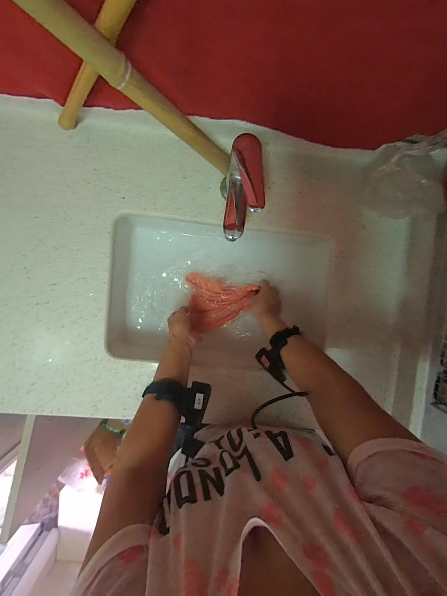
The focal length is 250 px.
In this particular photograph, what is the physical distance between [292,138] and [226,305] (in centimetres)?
39.1

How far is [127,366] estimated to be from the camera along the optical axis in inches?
20.19

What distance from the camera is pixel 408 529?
0.621 ft

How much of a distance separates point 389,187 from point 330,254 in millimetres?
154

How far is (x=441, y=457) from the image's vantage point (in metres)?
0.243

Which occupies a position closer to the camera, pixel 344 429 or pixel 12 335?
pixel 344 429

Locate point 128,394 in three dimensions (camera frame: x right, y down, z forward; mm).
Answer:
(-198, 201, 525)

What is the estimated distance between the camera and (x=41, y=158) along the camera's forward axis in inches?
18.81

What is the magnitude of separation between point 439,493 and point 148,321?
0.589 metres

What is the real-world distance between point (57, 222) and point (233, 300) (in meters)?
0.414

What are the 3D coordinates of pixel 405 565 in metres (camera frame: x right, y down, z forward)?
(0.127, 0.187, 0.176)

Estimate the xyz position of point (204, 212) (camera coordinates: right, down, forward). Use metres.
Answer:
(-0.039, -0.171, 0.506)

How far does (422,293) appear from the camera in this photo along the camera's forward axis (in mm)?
514

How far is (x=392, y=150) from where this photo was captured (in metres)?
0.481

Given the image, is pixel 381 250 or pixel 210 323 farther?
pixel 210 323

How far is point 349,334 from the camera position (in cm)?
56.5

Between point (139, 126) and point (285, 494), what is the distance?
62.6cm

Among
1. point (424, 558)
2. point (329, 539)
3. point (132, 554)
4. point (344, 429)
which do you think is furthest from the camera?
point (344, 429)

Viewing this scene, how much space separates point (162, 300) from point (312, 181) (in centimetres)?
44.1

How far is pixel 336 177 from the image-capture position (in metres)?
0.522

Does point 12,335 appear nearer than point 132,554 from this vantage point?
No

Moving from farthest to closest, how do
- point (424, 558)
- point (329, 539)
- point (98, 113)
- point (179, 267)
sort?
point (179, 267) → point (98, 113) → point (329, 539) → point (424, 558)

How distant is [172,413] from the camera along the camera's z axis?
0.404 m
